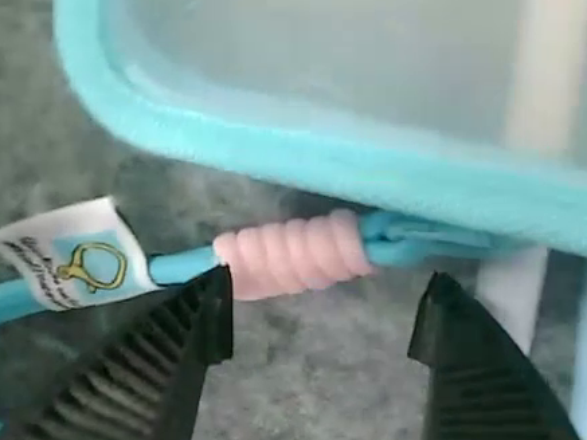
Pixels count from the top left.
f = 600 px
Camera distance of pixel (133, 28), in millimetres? Roughly 129 millimetres.
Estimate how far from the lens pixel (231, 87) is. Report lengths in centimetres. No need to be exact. Roughly 13 centimetres.
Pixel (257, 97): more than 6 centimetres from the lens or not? Yep.
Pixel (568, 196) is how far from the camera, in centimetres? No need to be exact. Roughly 13 centimetres.
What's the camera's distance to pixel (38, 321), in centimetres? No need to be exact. Roughly 16 centimetres.
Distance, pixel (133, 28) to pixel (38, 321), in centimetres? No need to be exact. Roughly 8 centimetres.
